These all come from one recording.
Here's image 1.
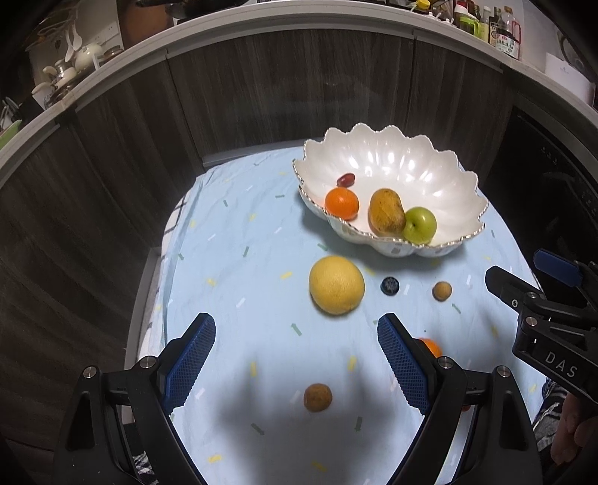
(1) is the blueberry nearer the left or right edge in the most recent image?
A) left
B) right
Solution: B) right
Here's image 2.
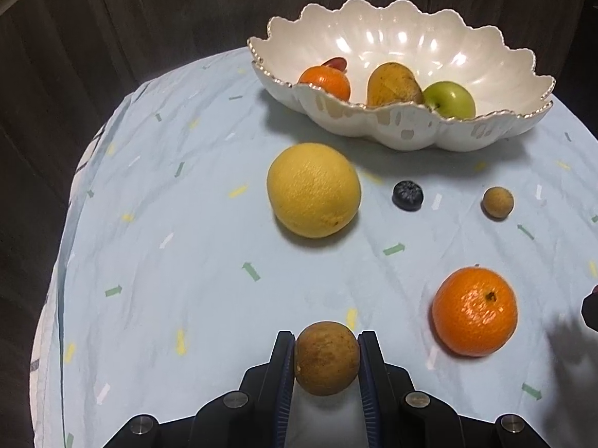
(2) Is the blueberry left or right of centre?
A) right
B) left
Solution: A) right
